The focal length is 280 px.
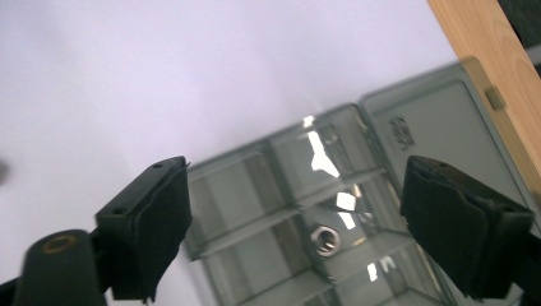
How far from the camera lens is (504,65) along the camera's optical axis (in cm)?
27.0

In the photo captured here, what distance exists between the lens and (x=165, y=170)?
0.085 metres

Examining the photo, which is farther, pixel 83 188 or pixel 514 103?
pixel 514 103

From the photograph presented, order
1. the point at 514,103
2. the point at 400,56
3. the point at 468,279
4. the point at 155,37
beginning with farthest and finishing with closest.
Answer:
the point at 514,103
the point at 400,56
the point at 155,37
the point at 468,279

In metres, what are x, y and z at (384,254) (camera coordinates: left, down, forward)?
(-0.085, 0.075, 0.205)

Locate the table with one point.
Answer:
(479, 51)

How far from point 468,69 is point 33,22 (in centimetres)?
34.7

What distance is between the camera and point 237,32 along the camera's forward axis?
0.225m

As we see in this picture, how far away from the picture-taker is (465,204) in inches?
2.70

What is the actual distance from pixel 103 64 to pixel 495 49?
354mm

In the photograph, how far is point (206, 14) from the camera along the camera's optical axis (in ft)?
0.734

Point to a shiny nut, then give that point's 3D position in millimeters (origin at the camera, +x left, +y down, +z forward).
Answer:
(324, 241), at (-41, 66, 206)

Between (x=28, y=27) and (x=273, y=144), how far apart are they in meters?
0.200

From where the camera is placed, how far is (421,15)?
0.250m

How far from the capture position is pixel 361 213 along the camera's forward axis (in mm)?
214

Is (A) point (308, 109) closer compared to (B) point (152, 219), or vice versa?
(B) point (152, 219)

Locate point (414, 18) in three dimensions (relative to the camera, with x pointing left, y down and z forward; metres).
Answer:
(-0.130, -0.121, 0.248)

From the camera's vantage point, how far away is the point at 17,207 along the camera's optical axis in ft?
0.608

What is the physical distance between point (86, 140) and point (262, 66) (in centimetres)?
14.2
